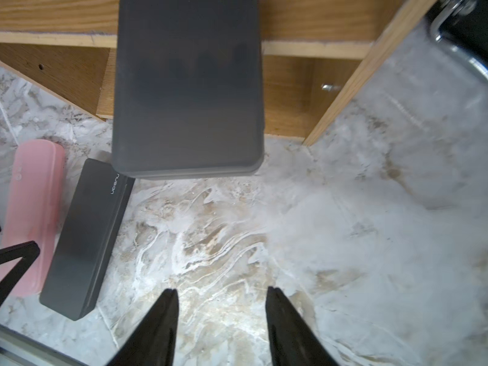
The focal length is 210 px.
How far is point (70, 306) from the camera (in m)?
0.270
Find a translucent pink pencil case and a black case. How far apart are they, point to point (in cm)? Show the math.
Translucent pink pencil case: pixel (39, 159), depth: about 31.7 cm
Black case: pixel (76, 275), depth: about 27.4 cm
Offset across the image: about 17.3 cm
Depth offset = 31.7 - 27.4 = 4.3 cm
Total distance = sqrt(offset across the image^2 + depth offset^2) = sqrt(17.3^2 + 4.3^2) = 17.8 cm
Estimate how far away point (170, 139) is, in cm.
9.1
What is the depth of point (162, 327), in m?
0.070
